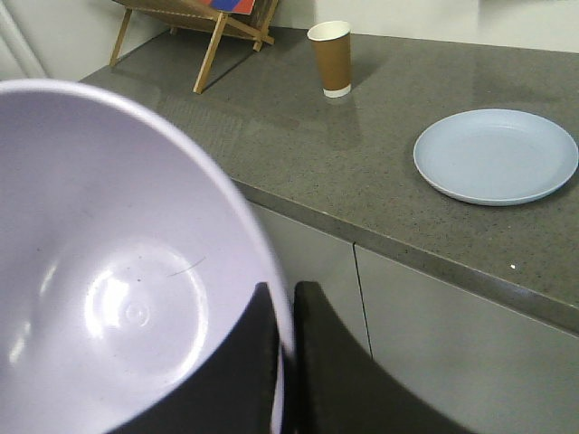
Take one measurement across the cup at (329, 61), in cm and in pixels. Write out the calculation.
True size ≈ 15.0 cm
Edge pixels: (328, 22), (330, 97)
Size in pixels = √((330 - 328)² + (97 - 22)²) = 75 px
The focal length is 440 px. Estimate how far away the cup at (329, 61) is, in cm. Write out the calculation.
Depth = focal length · true size / size in pixels = 440 · 15.0 / 75 = 88.0 cm
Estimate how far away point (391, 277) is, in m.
0.70
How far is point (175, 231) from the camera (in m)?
0.16
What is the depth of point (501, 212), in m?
0.62
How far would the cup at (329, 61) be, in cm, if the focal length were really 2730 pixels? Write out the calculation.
Depth = focal length · true size / size in pixels = 2730 · 15.0 / 75 = 546.0 cm
